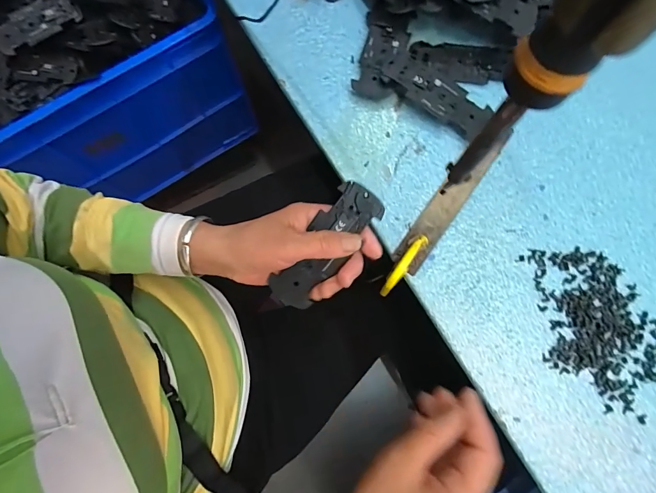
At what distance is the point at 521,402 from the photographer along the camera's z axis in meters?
0.324

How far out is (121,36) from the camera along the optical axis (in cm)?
57.1

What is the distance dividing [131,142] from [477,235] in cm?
66.5

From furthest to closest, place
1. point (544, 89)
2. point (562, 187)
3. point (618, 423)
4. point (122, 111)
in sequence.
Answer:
point (122, 111), point (562, 187), point (618, 423), point (544, 89)

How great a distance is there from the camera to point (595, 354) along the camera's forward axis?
1.081 ft

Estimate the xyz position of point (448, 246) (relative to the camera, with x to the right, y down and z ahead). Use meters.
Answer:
(0.119, 0.000, 0.358)

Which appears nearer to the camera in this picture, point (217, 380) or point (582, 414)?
point (582, 414)

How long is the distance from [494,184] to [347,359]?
308 mm

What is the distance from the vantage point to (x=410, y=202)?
1.216 feet

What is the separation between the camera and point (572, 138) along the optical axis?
38.0 cm

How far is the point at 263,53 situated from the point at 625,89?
1.317ft

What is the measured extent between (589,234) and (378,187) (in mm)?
212

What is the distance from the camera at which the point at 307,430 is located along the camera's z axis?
478 mm

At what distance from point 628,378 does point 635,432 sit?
4.5 centimetres

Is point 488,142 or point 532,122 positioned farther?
point 532,122

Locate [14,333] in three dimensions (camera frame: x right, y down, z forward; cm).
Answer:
(-18.2, 5.1, 21.0)

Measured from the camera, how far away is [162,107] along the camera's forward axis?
0.684 m

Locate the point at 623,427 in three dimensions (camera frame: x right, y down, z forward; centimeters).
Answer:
(25.8, 15.8, 31.6)

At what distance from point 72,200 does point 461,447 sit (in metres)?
0.376

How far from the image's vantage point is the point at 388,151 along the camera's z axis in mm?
381

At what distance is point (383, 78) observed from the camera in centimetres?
38.2

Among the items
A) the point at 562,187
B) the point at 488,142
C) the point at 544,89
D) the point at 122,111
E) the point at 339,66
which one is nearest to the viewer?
the point at 544,89
